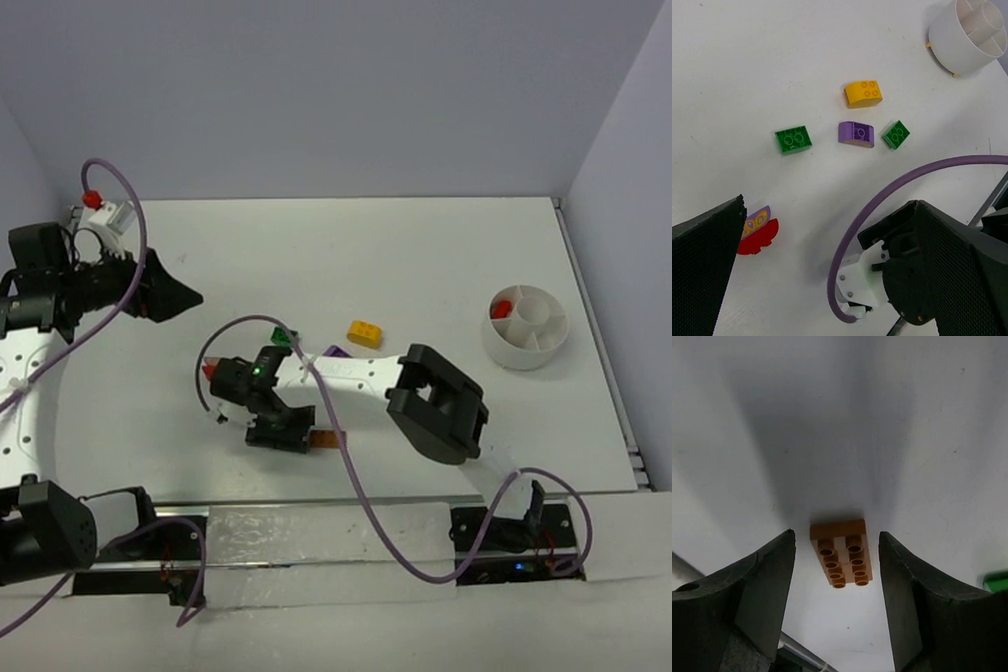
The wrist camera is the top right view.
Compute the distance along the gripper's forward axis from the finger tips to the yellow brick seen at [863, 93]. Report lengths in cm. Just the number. 31.3
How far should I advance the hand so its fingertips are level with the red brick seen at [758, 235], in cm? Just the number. 8.1
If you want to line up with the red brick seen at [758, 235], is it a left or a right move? left
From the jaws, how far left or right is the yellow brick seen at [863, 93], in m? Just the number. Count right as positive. 0.040
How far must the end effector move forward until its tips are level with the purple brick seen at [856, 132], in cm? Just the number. 26.4
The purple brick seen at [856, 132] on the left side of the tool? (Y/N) N.
